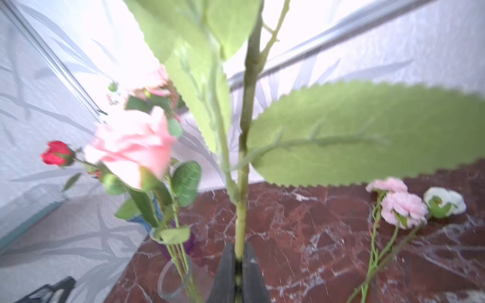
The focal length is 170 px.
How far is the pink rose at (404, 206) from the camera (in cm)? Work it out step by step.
Actual size ≈ 7.4 cm
Opposite edges: (404, 228), (405, 192)
Size in the image = √((405 − 404)² + (228 − 192)²) = 36 px
Distance = focal length × actual size ÷ size in the image = 170 × 7.4 ÷ 36 = 34.9 cm
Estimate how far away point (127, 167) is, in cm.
12.8
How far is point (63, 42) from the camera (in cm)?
61.6
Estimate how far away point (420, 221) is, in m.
0.36
